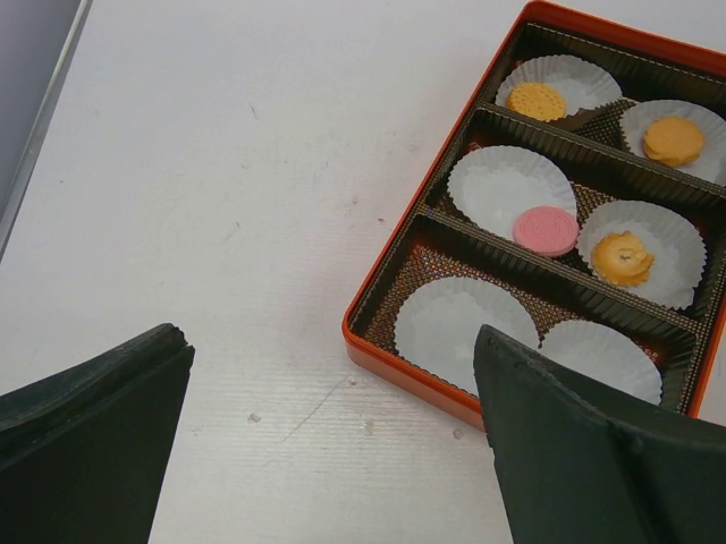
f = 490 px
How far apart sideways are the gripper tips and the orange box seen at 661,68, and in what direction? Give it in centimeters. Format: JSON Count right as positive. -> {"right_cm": 25.1}
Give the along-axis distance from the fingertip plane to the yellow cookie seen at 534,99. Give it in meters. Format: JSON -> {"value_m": 0.291}
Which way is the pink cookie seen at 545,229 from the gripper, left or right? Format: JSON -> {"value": "right"}
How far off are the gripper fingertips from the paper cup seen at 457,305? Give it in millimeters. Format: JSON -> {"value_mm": 218}
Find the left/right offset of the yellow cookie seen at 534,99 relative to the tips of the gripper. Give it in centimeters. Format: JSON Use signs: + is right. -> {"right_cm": 16.0}
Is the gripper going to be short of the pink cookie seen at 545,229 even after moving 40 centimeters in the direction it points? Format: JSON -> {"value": false}
